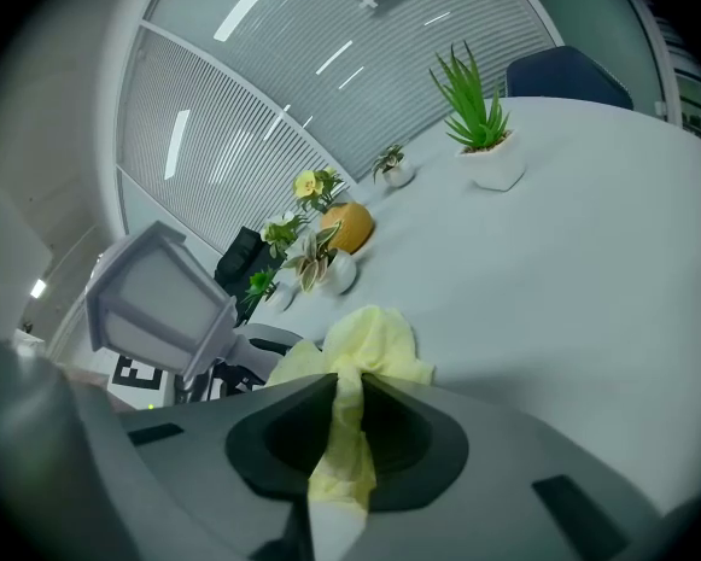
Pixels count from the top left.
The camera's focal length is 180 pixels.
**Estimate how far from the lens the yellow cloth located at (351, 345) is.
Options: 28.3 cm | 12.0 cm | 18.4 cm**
12.0 cm

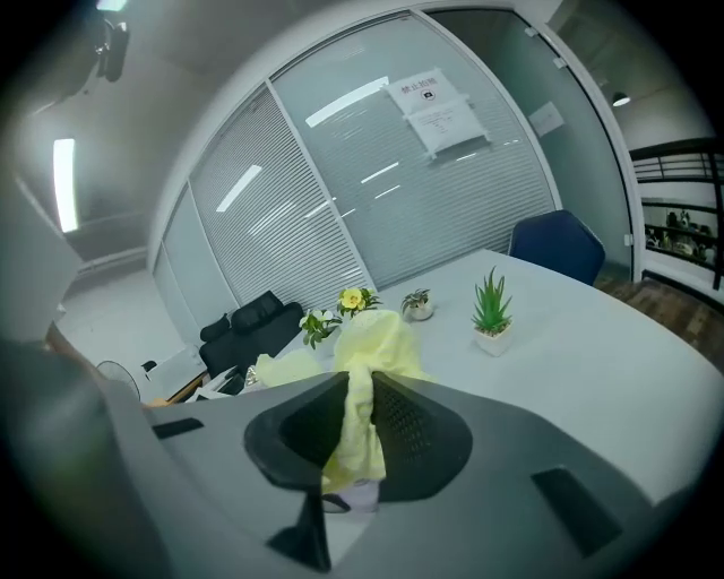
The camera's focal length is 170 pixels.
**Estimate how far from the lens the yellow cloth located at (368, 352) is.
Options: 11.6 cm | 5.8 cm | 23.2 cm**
11.6 cm

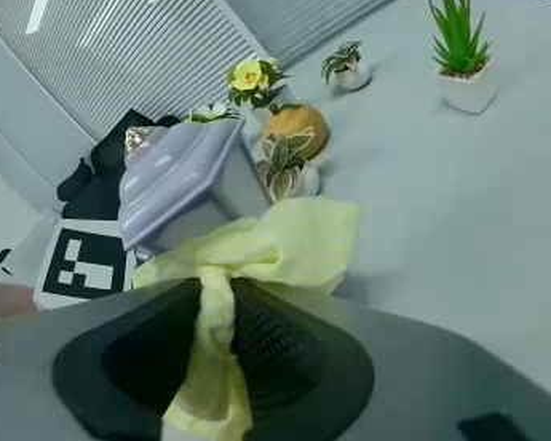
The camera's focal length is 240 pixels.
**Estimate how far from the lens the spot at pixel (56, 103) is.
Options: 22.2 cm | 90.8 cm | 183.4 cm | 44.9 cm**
90.8 cm

